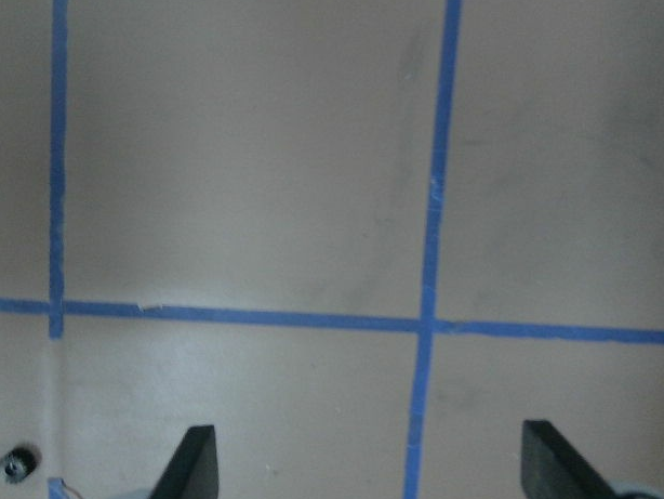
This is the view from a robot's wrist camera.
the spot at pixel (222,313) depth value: 33 cm
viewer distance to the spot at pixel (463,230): 33 cm
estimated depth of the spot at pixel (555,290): 33 cm
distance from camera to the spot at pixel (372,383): 34 cm
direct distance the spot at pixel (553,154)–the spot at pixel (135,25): 27 cm
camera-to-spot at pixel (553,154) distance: 32 cm
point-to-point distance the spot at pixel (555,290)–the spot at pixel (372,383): 13 cm
